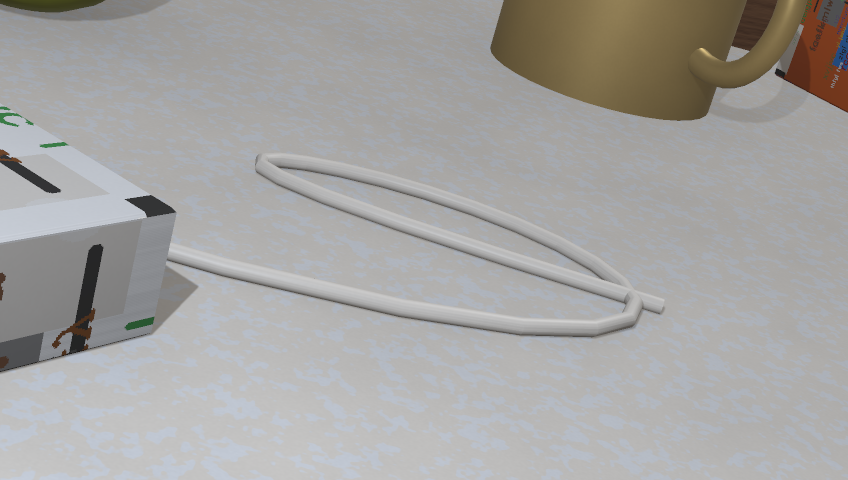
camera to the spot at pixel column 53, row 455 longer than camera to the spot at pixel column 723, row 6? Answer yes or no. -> No.
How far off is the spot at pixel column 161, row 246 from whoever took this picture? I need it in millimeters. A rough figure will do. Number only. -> 282
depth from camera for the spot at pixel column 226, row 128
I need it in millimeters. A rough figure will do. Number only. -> 416
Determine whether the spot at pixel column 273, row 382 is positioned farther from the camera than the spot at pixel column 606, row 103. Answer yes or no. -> No.
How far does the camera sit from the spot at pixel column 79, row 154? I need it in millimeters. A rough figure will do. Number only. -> 293
